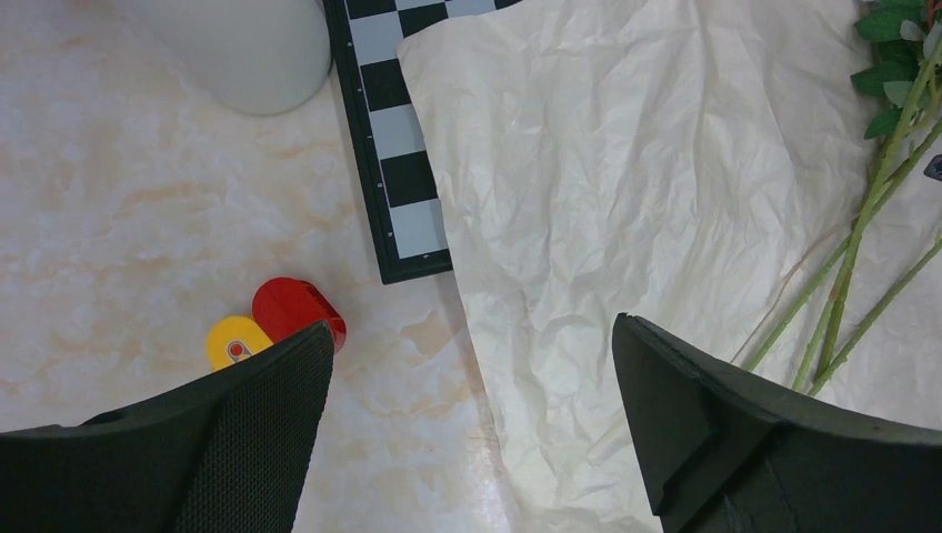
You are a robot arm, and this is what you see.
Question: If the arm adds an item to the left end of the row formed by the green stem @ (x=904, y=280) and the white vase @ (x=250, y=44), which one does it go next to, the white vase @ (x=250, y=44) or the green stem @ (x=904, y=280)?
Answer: The white vase

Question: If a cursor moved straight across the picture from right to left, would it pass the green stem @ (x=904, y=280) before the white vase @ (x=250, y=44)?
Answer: Yes

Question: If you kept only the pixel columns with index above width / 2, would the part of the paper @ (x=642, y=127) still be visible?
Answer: Yes

